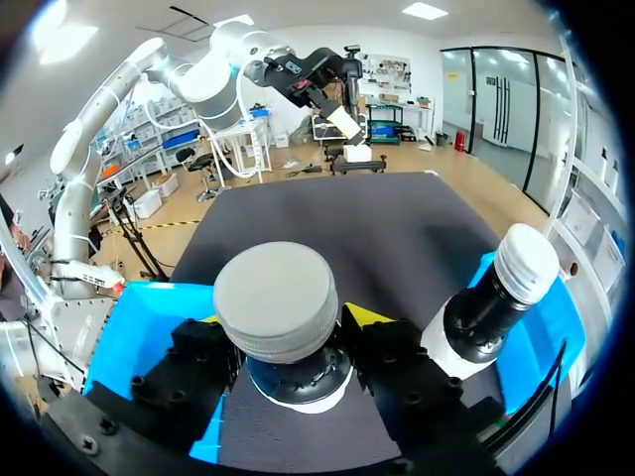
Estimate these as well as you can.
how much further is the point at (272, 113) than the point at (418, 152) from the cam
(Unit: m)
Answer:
0.54
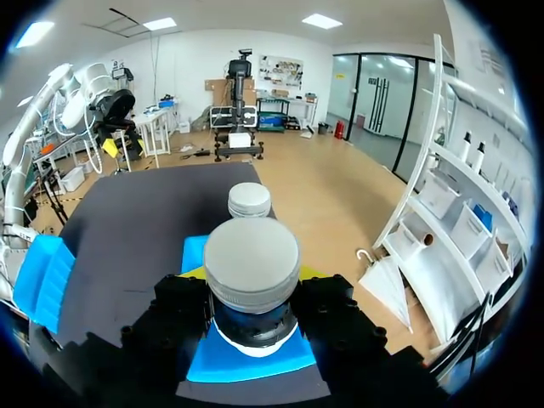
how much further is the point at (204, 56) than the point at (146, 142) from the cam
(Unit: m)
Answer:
0.48
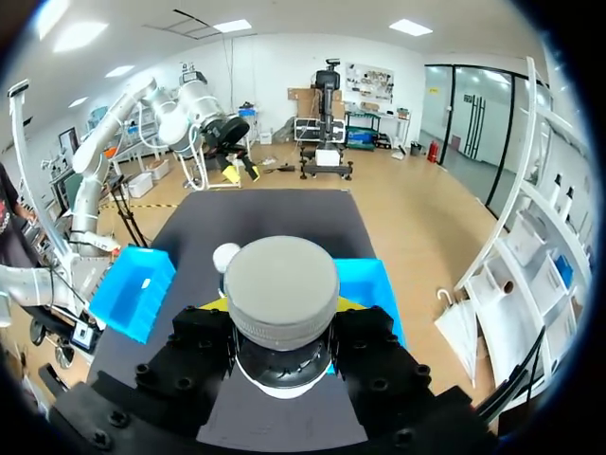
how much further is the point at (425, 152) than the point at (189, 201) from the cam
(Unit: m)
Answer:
2.80
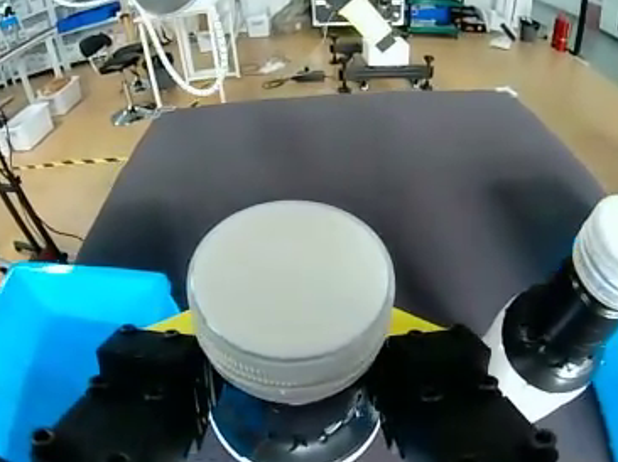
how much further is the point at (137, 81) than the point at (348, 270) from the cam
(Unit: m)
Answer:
2.34
